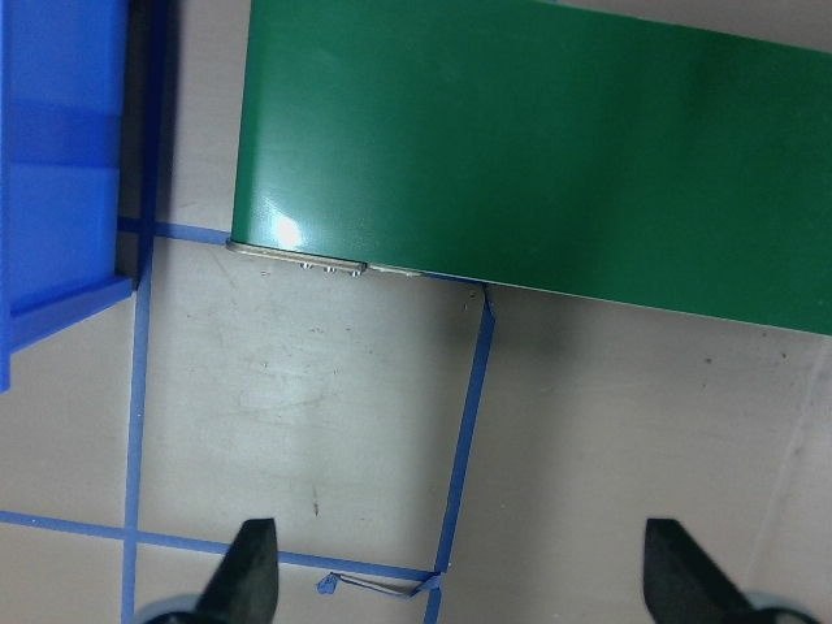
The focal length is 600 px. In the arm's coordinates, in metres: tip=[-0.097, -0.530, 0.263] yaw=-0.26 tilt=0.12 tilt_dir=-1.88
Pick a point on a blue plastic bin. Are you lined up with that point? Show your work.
Blue plastic bin: pixel (61, 61)
Spot straight below the gripper: (439, 311)
Offset right in the picture ≈ -0.199 m
Offset up in the picture ≈ 0.152 m
Picture right, in the arm's axes = (cos(yaw), sin(yaw)) = (cos(-0.26), sin(-0.26)) = (0.966, -0.257)
Picture up, in the arm's axes = (-sin(yaw), cos(yaw)) = (0.257, 0.966)
Move = offset right * picture right + offset up * picture up = -0.199 * (0.966, -0.257) + 0.152 * (0.257, 0.966) = (-0.153, 0.198) m
Goal = tip + move = (-0.097, -0.530) + (-0.153, 0.198) = (-0.250, -0.332) m
Distance to move = sqrt((-0.153)^2 + 0.198^2) = 0.250 m
Lined up (within 0.02 m)? 0.250 >= 0.02, so no
